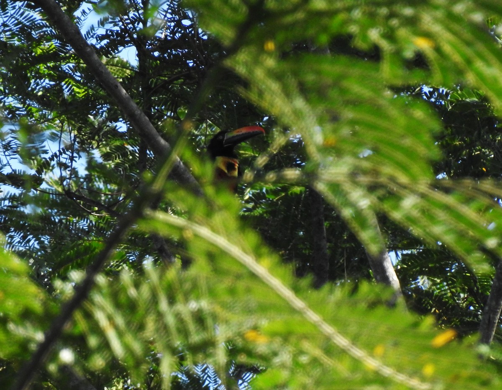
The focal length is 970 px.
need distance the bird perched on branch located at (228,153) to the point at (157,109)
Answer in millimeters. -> ~601 mm
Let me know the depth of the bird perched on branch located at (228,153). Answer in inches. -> Approximately 106.1 in.
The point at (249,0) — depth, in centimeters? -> It's about 105.7 cm away.
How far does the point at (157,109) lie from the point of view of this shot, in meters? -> It's 2.114 m away.
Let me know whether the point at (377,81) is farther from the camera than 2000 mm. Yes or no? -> no
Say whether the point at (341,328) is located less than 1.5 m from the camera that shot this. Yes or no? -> yes
